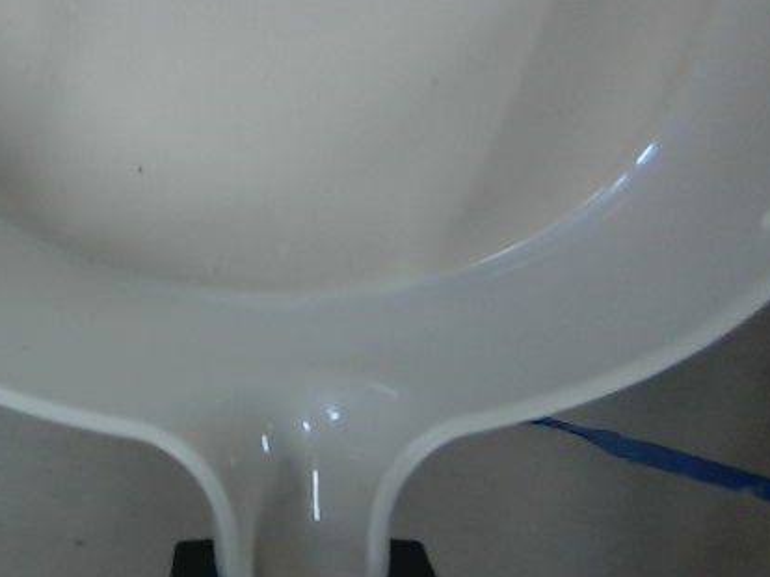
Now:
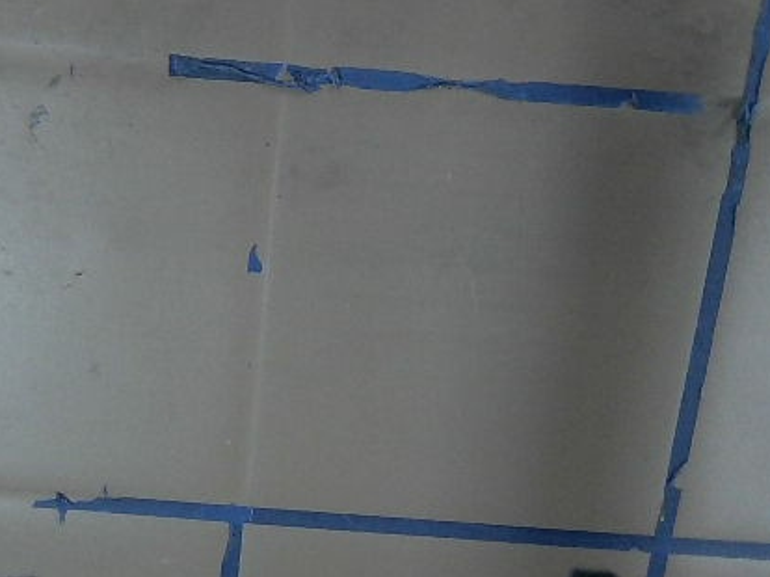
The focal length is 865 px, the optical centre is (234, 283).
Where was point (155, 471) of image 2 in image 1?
out of view
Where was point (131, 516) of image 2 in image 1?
out of view
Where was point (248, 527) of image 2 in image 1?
out of view
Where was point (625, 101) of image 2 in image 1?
[746, 485]
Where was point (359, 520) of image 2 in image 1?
out of view
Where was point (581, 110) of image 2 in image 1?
[694, 485]
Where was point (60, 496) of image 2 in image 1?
out of view
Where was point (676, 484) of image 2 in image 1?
out of view
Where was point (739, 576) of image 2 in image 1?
out of view
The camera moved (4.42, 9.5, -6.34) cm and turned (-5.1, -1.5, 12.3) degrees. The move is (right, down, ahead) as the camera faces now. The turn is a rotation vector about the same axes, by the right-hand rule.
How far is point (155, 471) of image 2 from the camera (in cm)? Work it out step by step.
Match in image 1: out of view, so can't triangulate
Depth ≈ 47.5 cm
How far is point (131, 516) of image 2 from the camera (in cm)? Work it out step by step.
Match in image 1: out of view, so can't triangulate
Depth ≈ 48.1 cm
